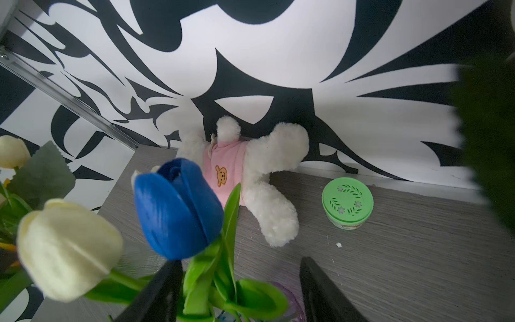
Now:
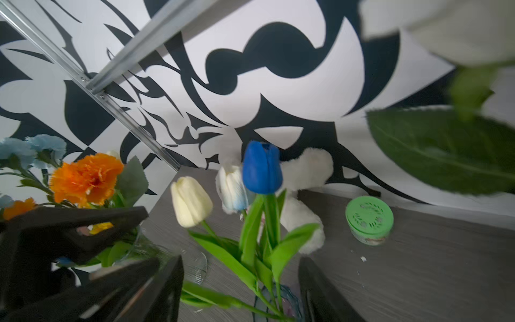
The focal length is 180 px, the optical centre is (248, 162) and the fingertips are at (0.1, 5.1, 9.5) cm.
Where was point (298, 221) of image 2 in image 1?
[269, 211]
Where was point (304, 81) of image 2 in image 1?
[272, 29]
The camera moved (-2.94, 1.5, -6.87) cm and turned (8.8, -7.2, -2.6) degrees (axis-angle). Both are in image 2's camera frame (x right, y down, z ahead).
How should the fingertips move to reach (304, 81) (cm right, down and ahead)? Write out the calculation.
Same point in image 1: (272, 29)
Lens distortion: small
Without the rotation = (272, 29) rotated by (-8.8, 7.2, 2.6) degrees = (297, 67)
Parallax in y = 67 - 81 = -14 px
Pixels from centre = 67 - 162 = -95 px
Depth = (focal length * move down - pixels from centre * move ahead) / parallax = (180 * 1.5 - (-95) * (-6.87)) / (-14) = (270 - 652.65) / (-14) = -382.65 / (-14) = 27.3 cm
Right of the camera: about 8.6 cm
Down from the camera: about -11.6 cm
From the fingertips = (right, down, depth) - fingertips = (8.6, -11.6, 27.3) - (0.1, 5.1, 9.5) = (8.5, -16.7, 17.8) cm
Between the fingers? no
